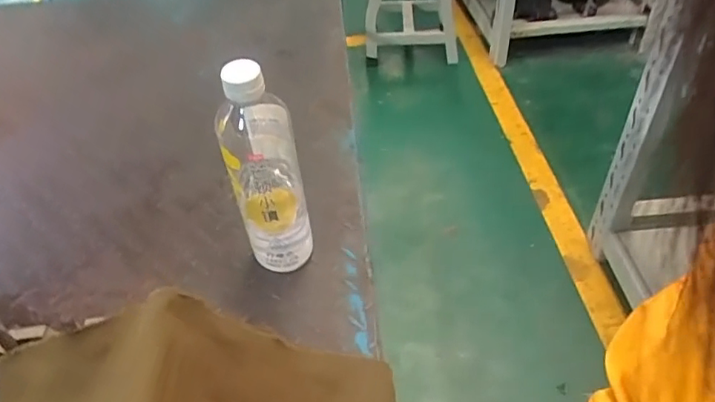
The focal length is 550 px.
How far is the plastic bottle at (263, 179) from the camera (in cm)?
48.8
